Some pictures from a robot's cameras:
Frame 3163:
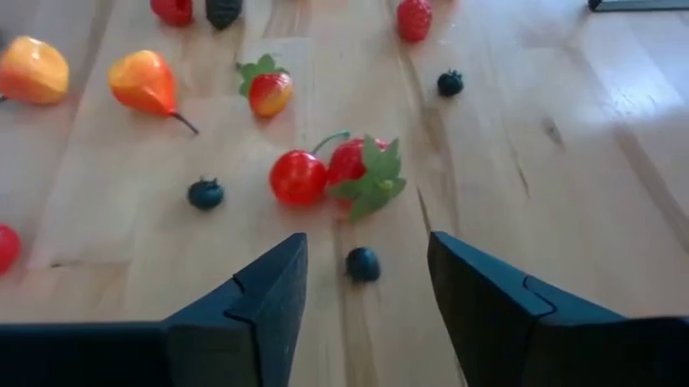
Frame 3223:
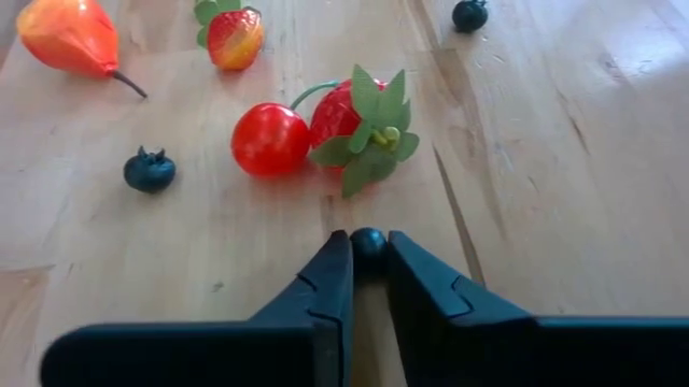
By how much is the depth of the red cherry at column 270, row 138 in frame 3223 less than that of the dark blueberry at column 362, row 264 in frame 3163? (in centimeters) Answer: 3.3
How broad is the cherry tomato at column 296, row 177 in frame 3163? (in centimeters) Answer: 2.5
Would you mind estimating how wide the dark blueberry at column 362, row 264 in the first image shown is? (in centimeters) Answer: 1.4
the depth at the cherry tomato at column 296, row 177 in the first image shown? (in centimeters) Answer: 15.2
